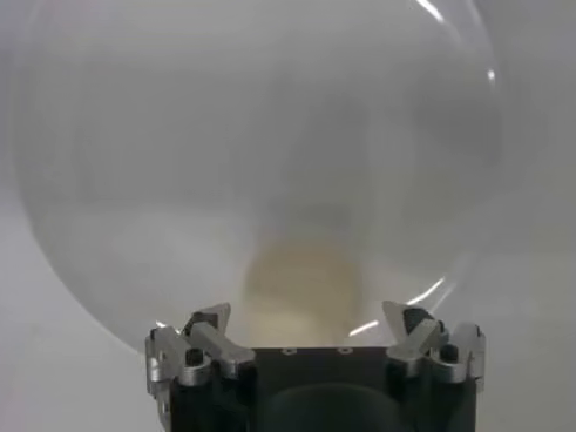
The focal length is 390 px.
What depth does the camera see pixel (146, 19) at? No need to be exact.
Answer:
~24 cm
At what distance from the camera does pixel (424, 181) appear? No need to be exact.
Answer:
~27 cm
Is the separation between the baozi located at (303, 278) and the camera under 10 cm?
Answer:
no
